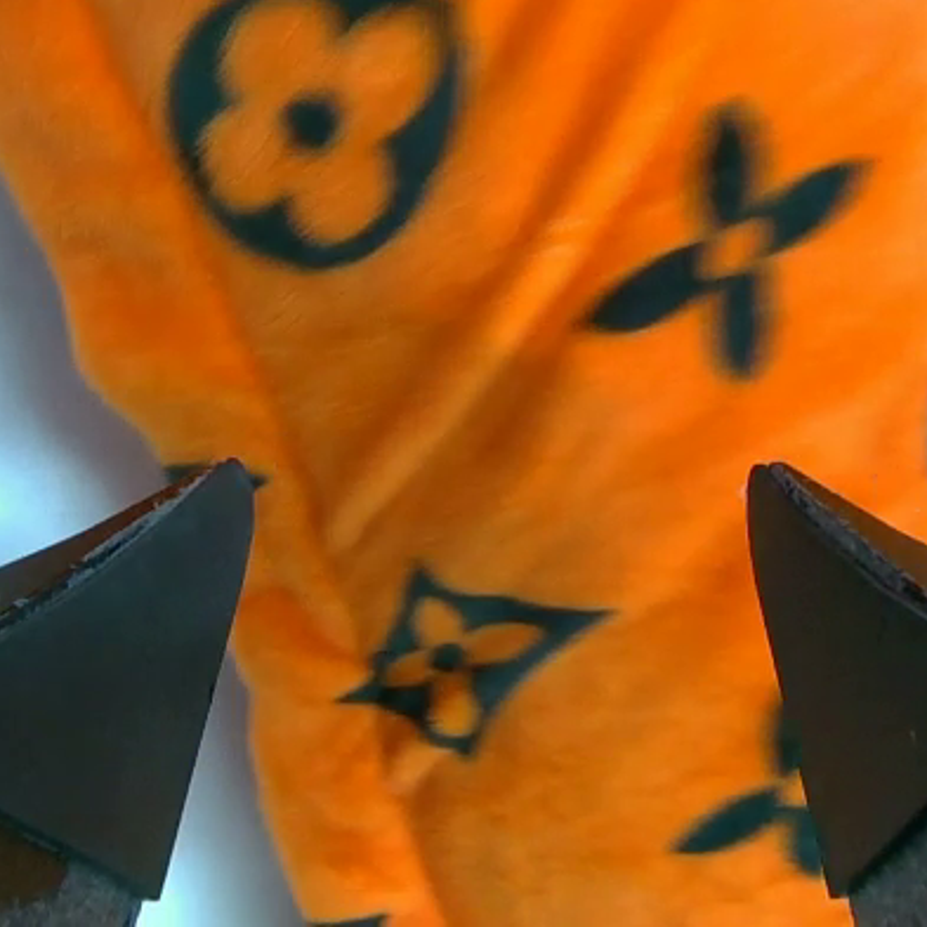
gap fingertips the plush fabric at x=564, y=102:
0.07 m.
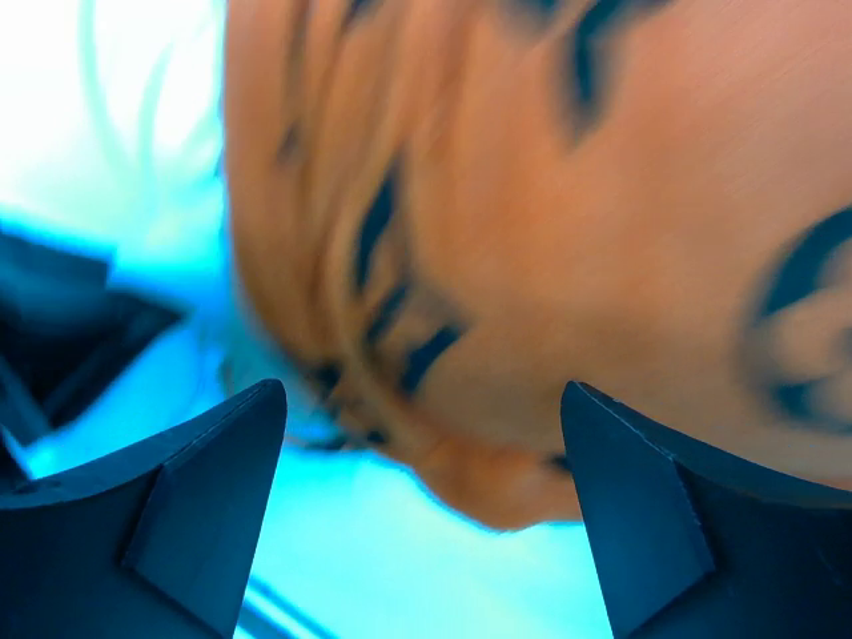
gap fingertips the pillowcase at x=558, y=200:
0.06 m.
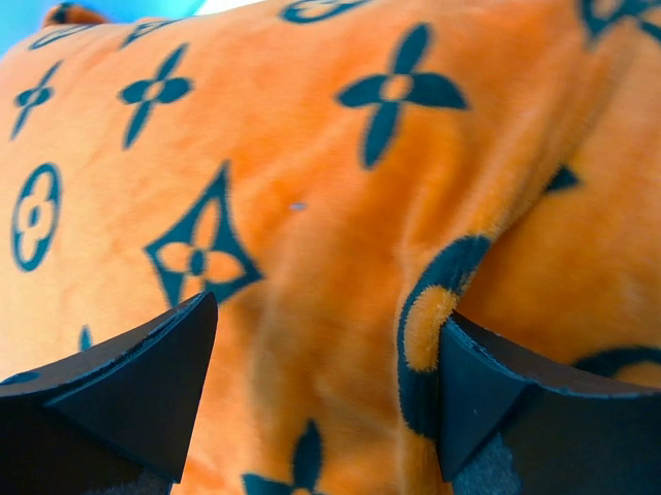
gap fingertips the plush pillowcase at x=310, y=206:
0.04 m.
